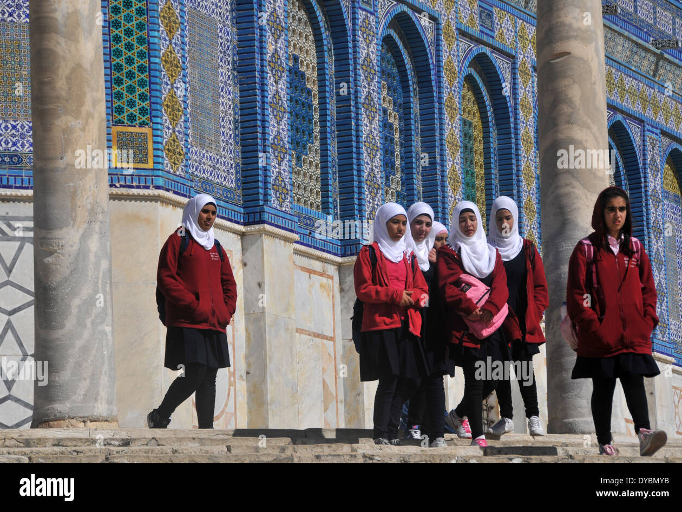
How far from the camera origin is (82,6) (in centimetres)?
1739

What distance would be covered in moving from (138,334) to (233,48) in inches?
170

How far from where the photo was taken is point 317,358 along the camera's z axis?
85.3ft

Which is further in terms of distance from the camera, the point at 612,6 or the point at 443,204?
the point at 612,6

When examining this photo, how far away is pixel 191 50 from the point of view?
78.7 feet

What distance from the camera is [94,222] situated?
17041 mm

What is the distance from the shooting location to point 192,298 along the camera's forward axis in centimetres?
1654

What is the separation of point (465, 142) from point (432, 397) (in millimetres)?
16232

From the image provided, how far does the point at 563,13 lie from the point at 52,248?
17.3 feet

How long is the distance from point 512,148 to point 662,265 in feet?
22.4

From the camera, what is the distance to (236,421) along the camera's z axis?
931 inches

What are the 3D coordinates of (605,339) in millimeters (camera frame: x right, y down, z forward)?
(1415, 449, 13901)

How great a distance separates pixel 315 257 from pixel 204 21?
10.4 feet

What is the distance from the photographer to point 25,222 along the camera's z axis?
2165 centimetres

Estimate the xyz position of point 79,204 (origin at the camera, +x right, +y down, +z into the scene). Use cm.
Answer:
(-171, -34, 1694)

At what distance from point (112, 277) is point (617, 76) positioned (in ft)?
53.0

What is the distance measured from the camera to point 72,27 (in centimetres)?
1728

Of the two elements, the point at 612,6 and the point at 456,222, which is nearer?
the point at 456,222

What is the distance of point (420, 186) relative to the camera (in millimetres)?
29540

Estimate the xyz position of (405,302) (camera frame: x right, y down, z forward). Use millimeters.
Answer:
(381, 274, 15445)
